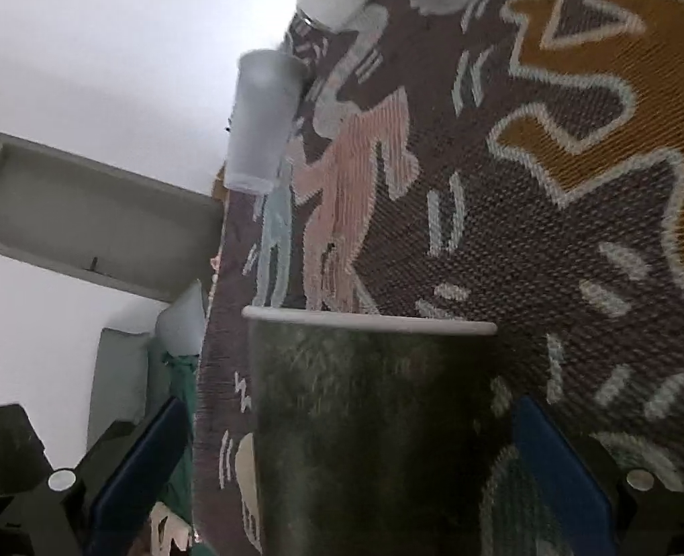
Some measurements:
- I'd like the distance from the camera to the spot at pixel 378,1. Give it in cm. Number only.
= 34.4
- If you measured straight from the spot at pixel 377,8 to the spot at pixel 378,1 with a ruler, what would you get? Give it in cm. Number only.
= 1.4
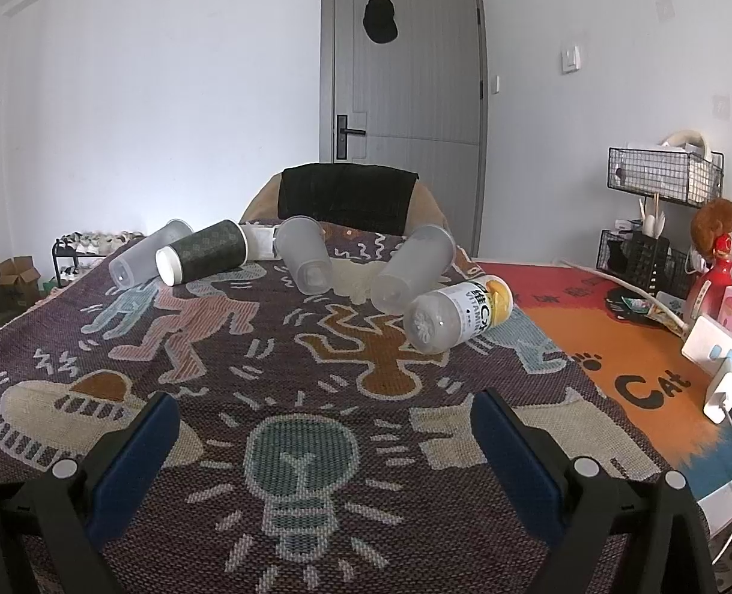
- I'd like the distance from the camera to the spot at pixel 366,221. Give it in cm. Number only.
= 81.1
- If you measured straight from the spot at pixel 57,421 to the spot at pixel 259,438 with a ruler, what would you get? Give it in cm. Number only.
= 18.0
